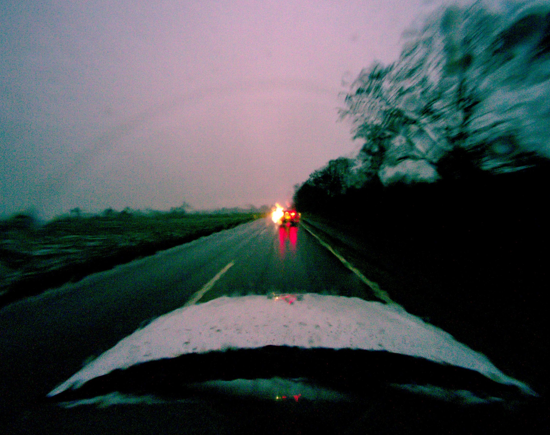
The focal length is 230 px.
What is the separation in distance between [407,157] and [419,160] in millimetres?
3027

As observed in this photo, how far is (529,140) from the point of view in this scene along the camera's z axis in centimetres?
869

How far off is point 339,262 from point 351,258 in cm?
72

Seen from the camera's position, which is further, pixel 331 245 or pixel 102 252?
pixel 102 252

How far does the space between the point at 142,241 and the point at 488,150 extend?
2545cm

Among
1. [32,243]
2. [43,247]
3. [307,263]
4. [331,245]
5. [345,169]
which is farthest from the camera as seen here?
[345,169]

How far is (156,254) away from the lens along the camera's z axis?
921 cm

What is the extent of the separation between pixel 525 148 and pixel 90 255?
2350 cm

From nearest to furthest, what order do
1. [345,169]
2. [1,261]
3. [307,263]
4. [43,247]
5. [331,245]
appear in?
[307,263] < [331,245] < [1,261] < [43,247] < [345,169]

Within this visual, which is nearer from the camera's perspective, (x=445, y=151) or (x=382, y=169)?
(x=445, y=151)

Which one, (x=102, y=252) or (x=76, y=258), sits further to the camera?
(x=102, y=252)

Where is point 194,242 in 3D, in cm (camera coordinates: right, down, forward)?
(-435, 133, 1244)

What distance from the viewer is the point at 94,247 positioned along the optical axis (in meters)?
19.5

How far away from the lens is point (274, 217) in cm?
2188

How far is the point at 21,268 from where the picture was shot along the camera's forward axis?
11920 millimetres

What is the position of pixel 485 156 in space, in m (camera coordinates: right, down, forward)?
(9.08, -2.58, 9.33)

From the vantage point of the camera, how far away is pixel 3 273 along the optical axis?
11.1 meters

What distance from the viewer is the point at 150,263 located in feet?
25.0

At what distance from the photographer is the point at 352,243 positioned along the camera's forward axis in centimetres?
1116

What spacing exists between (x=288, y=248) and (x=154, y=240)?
1304 cm

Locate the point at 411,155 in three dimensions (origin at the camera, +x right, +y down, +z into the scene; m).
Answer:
(9.56, -4.26, 15.23)

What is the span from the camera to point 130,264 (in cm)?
750

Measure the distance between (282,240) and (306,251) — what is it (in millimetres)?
13657
